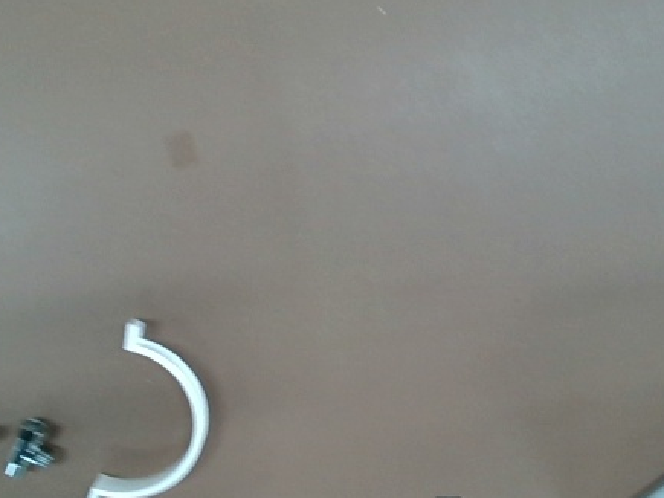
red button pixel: not in frame
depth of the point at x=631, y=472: 597 millimetres
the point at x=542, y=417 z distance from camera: 586 millimetres
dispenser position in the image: no dispenser visible
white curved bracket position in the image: x=200, y=419
